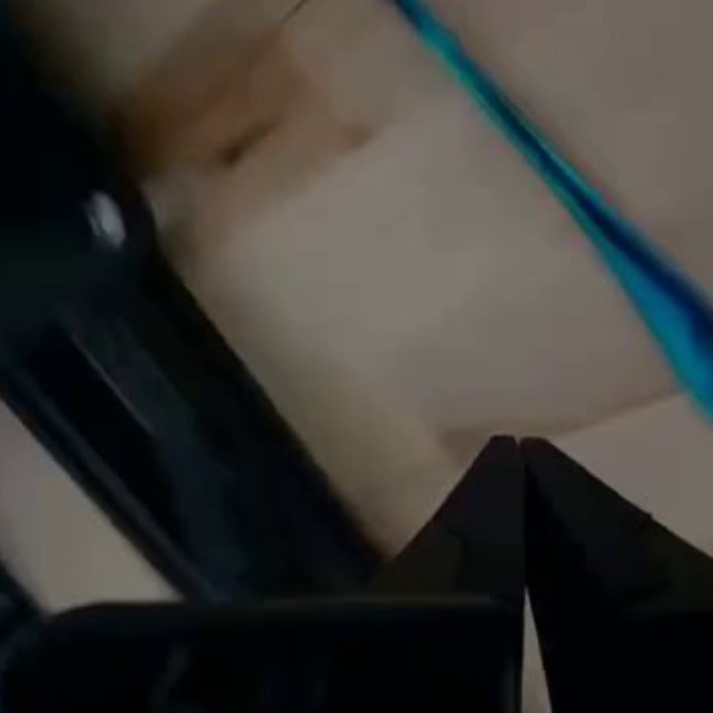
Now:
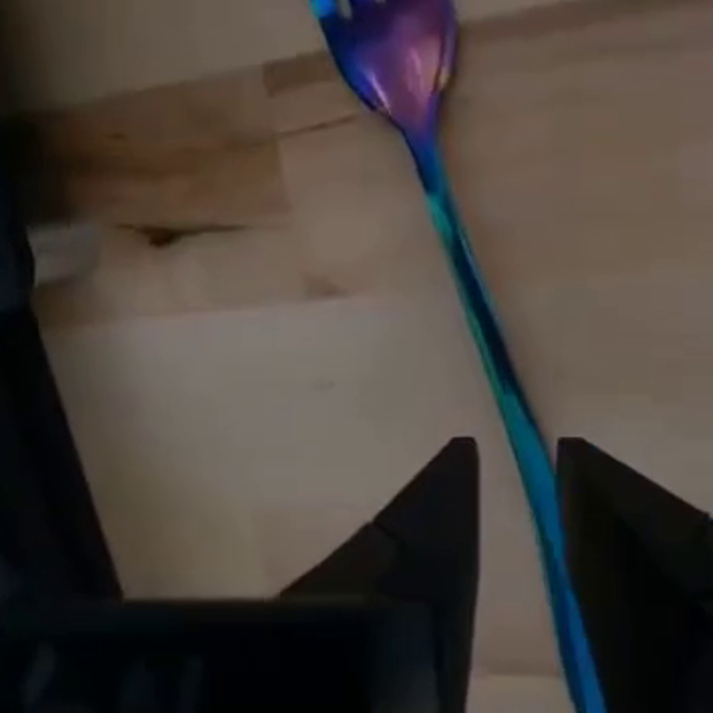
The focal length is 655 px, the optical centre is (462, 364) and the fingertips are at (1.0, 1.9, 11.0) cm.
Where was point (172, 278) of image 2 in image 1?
[250, 185]
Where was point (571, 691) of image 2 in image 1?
[693, 403]
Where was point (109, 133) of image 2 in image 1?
[164, 97]
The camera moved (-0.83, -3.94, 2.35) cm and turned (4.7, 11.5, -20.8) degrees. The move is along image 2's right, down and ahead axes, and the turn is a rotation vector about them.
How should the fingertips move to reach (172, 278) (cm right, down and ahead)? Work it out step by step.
Match in image 1: (250, 185)
Lens distortion: small
Without the rotation = (250, 185) rotated by (-4.7, -11.5, 20.8) degrees = (178, 138)
Parallax in y = 138 - 278 = -140 px
Pixels from centre = 138 - 364 = -226 px
Depth = (focal length × move down - pixels from centre × move ahead) / parallax = (655 × (-3.94) - (-226) × 2.35) / (-140) = (-2580.7 - (-531.1)) / (-140) = -2049.6 / (-140) = 14.6 cm
Right of the camera = (x - centre x) × depth / focal length = (172 - 462) × 14.6 / 655 = -6.5 cm
Down from the camera = (y - centre y) × depth / focal length = (278 - 364) × 14.6 / 655 = -1.9 cm
From the fingertips = (right, down, depth) - fingertips = (-6.5, -1.9, 14.6) - (1.0, 1.9, 11.0) = (-7.5, -3.8, 3.6) cm
Between the fingers? no
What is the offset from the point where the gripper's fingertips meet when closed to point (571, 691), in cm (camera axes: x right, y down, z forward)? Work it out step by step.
Match in image 1: (693, 403)
Lens distortion: small
Without the rotation = (693, 403) rotated by (-4.7, -11.5, 20.8) degrees = (521, 507)
Parallax in y = 507 - 691 = -184 px
Pixels from centre = 507 - 364 = 143 px
Depth = (focal length × move down - pixels from centre × move ahead) / parallax = (655 × (-3.94) - 143 × 2.35) / (-184) = (-2580.7 - 336.05) / (-184) = -2916.75 / (-184) = 15.9 cm
Right of the camera = (x - centre x) × depth / focal length = (571 - 462) × 15.9 / 655 = 2.6 cm
Down from the camera = (y - centre y) × depth / focal length = (691 - 364) × 15.9 / 655 = 7.9 cm
From the fingertips = (right, down, depth) - fingertips = (2.6, 7.9, 15.9) - (1.0, 1.9, 11.0) = (1.6, 6.0, 4.9) cm
Between the fingers? no
